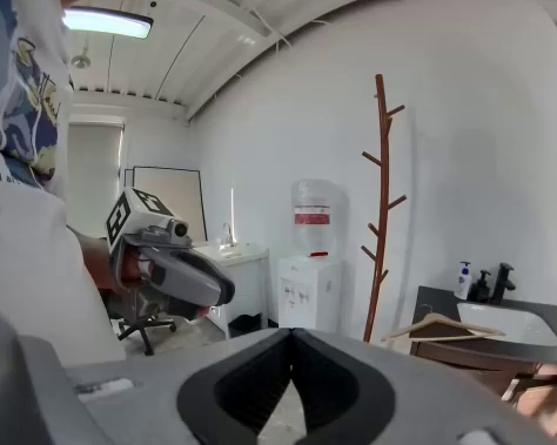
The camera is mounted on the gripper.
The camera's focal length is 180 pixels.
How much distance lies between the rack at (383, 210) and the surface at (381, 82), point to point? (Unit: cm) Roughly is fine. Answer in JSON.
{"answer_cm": 55}

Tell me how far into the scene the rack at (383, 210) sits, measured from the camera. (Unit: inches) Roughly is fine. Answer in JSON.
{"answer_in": 24}

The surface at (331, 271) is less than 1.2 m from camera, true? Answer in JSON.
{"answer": true}

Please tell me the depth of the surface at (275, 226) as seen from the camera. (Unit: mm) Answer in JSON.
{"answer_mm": 1455}

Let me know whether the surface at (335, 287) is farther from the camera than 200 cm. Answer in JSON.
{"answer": false}

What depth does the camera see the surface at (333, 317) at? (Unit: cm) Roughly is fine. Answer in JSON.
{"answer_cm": 99}

